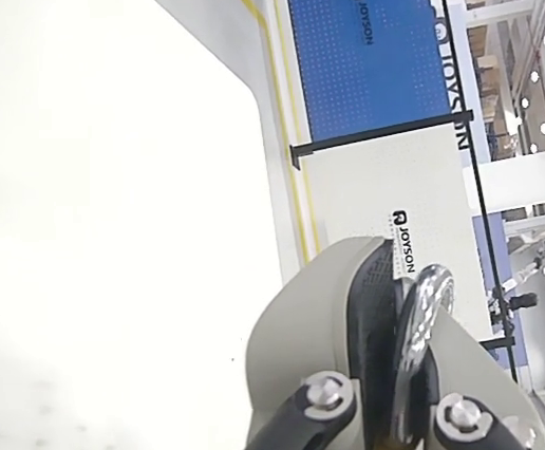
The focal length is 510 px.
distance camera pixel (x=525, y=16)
6.39 m
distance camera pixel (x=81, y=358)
0.33 m
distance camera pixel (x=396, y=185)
3.16 m
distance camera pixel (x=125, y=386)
0.36 m
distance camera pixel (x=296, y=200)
3.31 m
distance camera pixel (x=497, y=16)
6.37 m
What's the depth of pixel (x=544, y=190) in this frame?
5.21 m
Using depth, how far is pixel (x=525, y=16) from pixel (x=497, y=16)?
0.41 m
